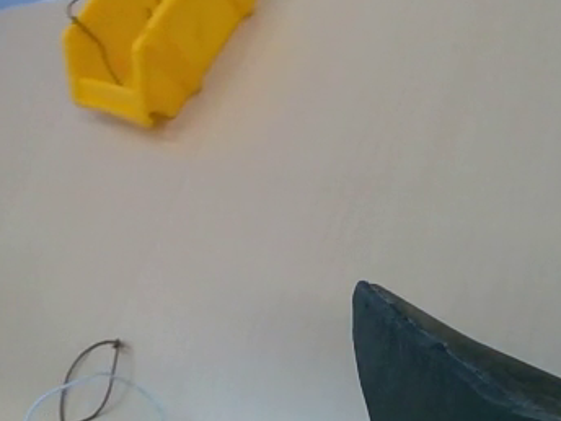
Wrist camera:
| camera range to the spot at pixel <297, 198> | 0.45 metres |
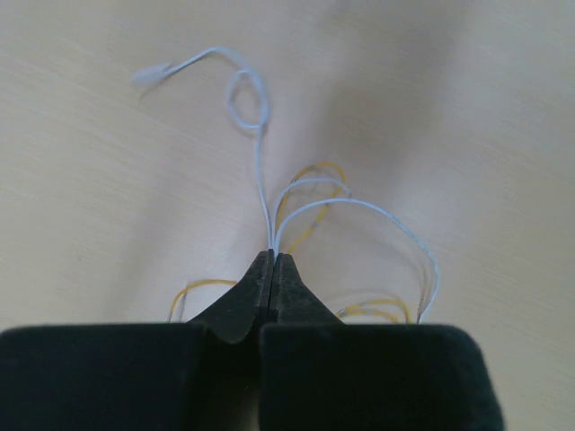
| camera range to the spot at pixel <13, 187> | 0.19 metres |
